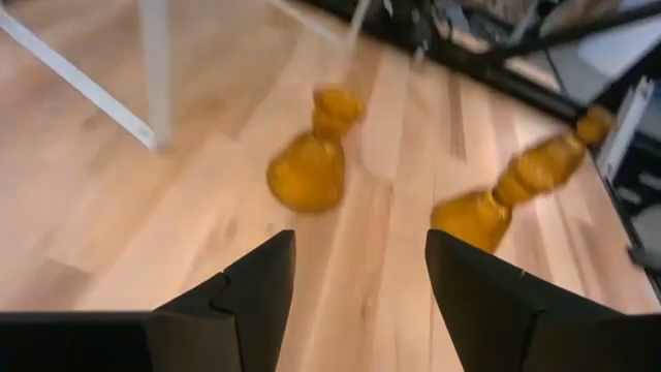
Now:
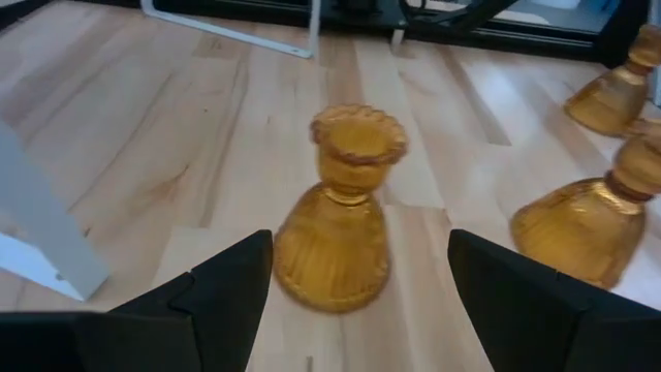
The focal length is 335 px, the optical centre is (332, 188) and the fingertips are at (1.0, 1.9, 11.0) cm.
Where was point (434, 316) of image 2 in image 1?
[356, 237]
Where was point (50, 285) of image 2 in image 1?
[137, 136]
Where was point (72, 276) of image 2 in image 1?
[154, 130]
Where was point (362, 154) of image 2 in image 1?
[337, 110]
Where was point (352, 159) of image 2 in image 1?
[331, 113]
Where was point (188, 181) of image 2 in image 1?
[233, 104]
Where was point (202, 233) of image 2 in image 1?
[230, 141]
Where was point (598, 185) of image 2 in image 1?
[490, 193]
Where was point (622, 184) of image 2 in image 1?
[500, 194]
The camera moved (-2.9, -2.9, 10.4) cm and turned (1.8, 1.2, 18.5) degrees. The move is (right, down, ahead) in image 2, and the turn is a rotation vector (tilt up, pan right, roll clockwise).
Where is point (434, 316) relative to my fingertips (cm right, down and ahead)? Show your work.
In image 1: (356, 237)
Lens distortion: small
With the camera's turn undone = (356, 237) rotated by (-1.8, -1.2, -18.5) degrees = (365, 238)
Parallax in y = 238 − 316 = -78 px
Pixels from centre = 238 − 188 = 50 px
Depth = (focal length × move down − pixels from centre × move ahead) ÷ parallax = (335 × (-2.9) − 50 × 10.4) ÷ (-78) = (-971.5 − 520) ÷ (-78) = -1491.5 ÷ (-78) = 19.1 cm
Right of the camera = (x − centre x) × depth ÷ focal length = (434 − 332) × 19.1 ÷ 335 = 5.8 cm
Down from the camera = (y − centre y) × depth ÷ focal length = (316 − 188) × 19.1 ÷ 335 = 7.3 cm
Offset = (right, down, depth) − fingertips = (5.8, 7.3, 19.1) − (1.0, 1.9, 11.0) = (4.8, 5.4, 8.1) cm
Between the fingers? no
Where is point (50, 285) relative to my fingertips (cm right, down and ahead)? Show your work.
In image 1: (137, 136)
Lens distortion: small
With the camera's turn undone = (137, 136) rotated by (-1.8, -1.2, -18.5) degrees = (123, 212)
Parallax in x = 123 − 50 = 73 px
Pixels from centre = 123 − 332 = -209 px
Depth = (focal length × move right − pixels from centre × move ahead) ÷ parallax = (335 × (-2.9) − (-209) × 10.4) ÷ 73 = (-971.5 − (-2173.6)) ÷ 73 = 1202.1 ÷ 73 = 16.5 cm
Right of the camera ≈ -14.1 cm
Down from the camera ≈ 4.8 cm
Offset = (right, down, depth) − fingertips = (-14.1, 4.8, 16.5) − (1.0, 1.9, 11.0) = (-15.1, 2.9, 5.5) cm
Between the fingers? no
